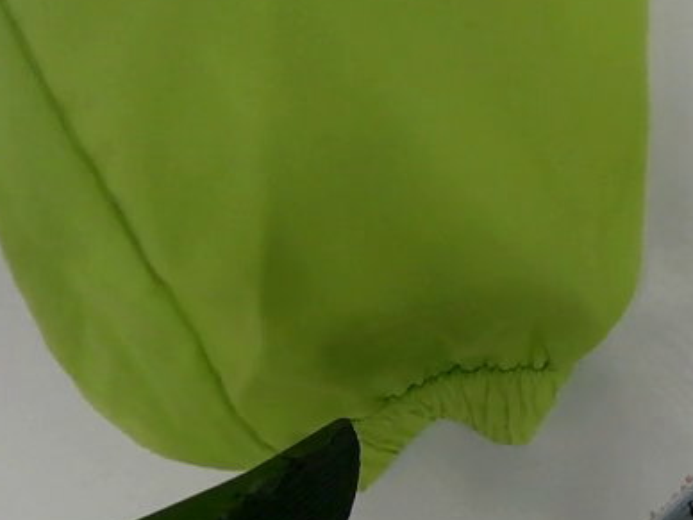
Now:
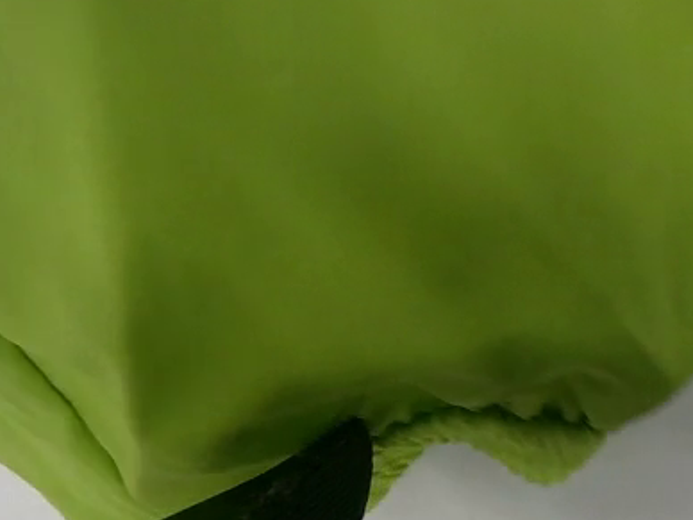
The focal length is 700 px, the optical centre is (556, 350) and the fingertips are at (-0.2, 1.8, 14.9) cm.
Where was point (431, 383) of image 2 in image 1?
[448, 336]
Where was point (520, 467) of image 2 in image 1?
[495, 430]
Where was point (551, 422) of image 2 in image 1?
[524, 372]
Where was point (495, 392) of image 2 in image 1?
[487, 347]
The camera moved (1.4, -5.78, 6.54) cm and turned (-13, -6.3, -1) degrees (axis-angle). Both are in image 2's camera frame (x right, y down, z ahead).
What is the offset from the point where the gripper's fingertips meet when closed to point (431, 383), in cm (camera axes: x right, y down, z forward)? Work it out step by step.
Match in image 1: (448, 336)
Lens distortion: small
Corrected for the turn = (448, 336) rotated by (13, 6.3, 1) degrees = (526, 173)
Shift in y = 173 − 383 = -210 px
Pixels from centre = 173 − 350 = -177 px
Depth = (focal length × move down − pixels from centre × move ahead) ÷ shift = (700 × (-5.78) − (-177) × 6.54) ÷ (-210) = (-4046 − (-1157.58)) ÷ (-210) = -2888.42 ÷ (-210) = 13.8 cm
Right of the camera = (x − centre x) × depth ÷ focal length = (431 − 556) × 13.8 ÷ 700 = -2.5 cm
Down from the camera = (y − centre y) × depth ÷ focal length = (383 − 350) × 13.8 ÷ 700 = 0.7 cm
From the fingertips = (right, down, depth) − fingertips = (-2.5, 0.7, 13.8) − (-0.2, 1.8, 14.9) = (-2.3, -1.1, -1.1) cm
Is that point where the fingertips would close? maybe
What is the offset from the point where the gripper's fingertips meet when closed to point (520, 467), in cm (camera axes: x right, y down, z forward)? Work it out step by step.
Match in image 1: (495, 430)
Lens distortion: small
Corrected for the turn = (495, 430) rotated by (13, 6.3, 1) degrees = (572, 270)
Shift in y = 270 − 467 = -197 px
Pixels from centre = 270 − 350 = -80 px
Depth = (focal length × move down − pixels from centre × move ahead) ÷ shift = (700 × (-5.78) − (-80) × 6.54) ÷ (-197) = (-4046 − (-523.2)) ÷ (-197) = -3522.8 ÷ (-197) = 17.9 cm
Right of the camera = (x − centre x) × depth ÷ focal length = (520 − 556) × 17.9 ÷ 700 = -0.9 cm
Down from the camera = (y − centre y) × depth ÷ focal length = (467 − 350) × 17.9 ÷ 700 = 3.0 cm
From the fingertips = (right, down, depth) − fingertips = (-0.9, 3.0, 17.9) − (-0.2, 1.8, 14.9) = (-0.7, 1.2, 3.0) cm
Is that point where the fingertips would close? no
